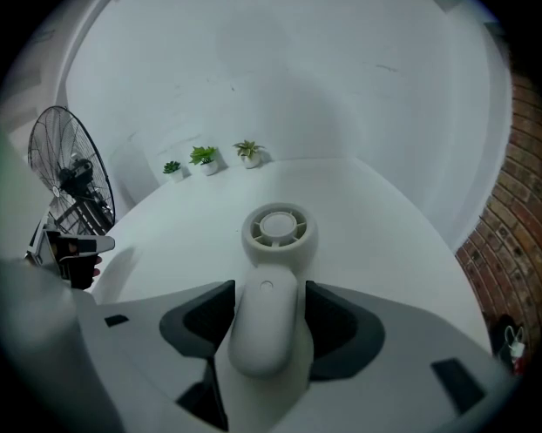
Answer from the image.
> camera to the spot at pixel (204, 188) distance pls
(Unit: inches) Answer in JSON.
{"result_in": 13.3}
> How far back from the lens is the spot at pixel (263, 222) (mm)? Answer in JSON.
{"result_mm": 108}
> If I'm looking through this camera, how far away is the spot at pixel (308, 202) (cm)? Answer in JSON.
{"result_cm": 21.1}
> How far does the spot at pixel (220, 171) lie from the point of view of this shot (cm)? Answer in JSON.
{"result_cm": 42.9}
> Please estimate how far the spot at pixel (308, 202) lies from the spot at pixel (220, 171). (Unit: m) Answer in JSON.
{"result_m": 0.348}
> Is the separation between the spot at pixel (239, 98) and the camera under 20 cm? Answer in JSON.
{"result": false}
